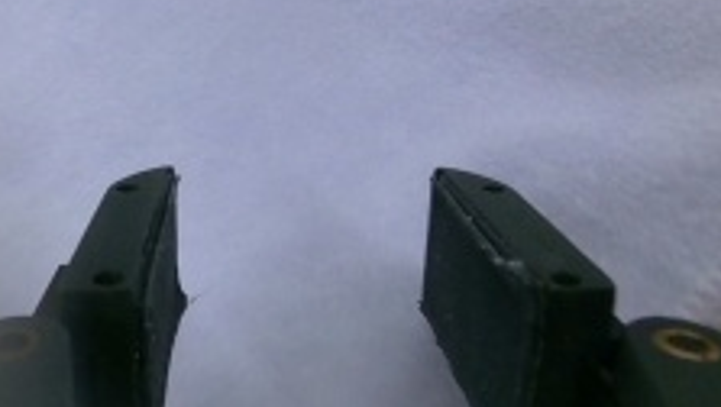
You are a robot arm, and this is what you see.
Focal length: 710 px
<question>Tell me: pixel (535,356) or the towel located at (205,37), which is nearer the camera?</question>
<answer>pixel (535,356)</answer>
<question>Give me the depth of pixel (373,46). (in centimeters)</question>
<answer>18.6</answer>
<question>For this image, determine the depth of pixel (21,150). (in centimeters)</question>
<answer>17.5</answer>
